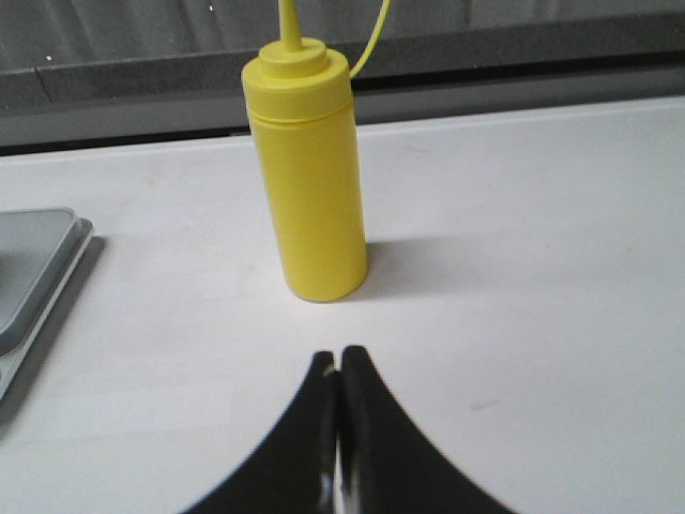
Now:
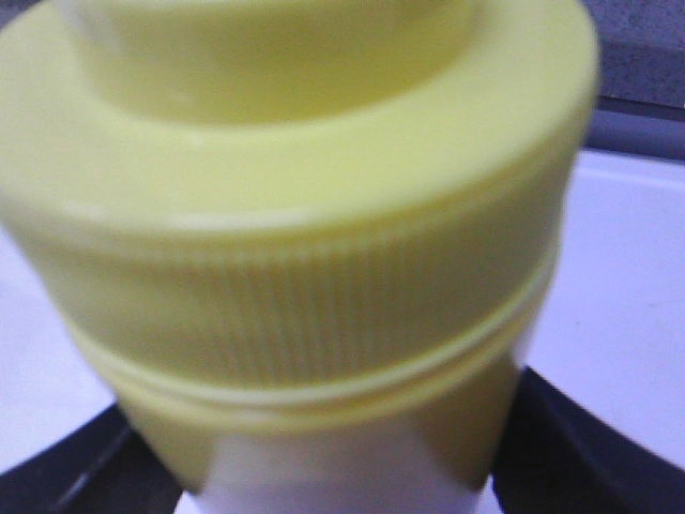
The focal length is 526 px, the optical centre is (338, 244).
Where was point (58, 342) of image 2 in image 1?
[158, 254]
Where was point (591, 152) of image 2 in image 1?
[493, 112]
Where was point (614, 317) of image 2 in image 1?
[522, 182]
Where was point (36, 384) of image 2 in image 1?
[149, 274]
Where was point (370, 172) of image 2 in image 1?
out of view
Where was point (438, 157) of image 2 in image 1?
out of view
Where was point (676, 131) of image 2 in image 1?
[542, 81]
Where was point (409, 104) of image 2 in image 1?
out of view
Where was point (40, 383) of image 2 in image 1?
[151, 273]
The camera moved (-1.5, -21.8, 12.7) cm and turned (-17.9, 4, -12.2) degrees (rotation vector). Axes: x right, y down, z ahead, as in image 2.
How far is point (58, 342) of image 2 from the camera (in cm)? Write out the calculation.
Match in image 1: (158, 254)
Lens distortion: small
With the camera's turn undone = (158, 254) rotated by (17.9, -4, 12.2) degrees = (125, 37)
Disparity in y = 37 - 342 = -305 px
Pixels from centre = 37 - 244 = -207 px
Depth = (focal length * move down - pixels from centre * move ahead) / disparity = (526 * (-21.8) - (-207) * 12.7) / (-305) = (-11466.8 - (-2628.9)) / (-305) = -8837.9 / (-305) = 29.0 cm
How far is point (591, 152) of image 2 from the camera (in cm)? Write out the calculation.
Match in image 1: (493, 112)
Lens distortion: small
With the camera's turn undone = (493, 112) rotated by (17.9, -4, 12.2) degrees = (517, -39)
Disparity in y = -39 - 152 = -191 px
Pixels from centre = -39 - 244 = -283 px
Depth = (focal length * move down - pixels from centre * move ahead) / disparity = (526 * (-21.8) - (-283) * 12.7) / (-191) = (-11466.8 - (-3594.1)) / (-191) = -7872.7 / (-191) = 41.2 cm
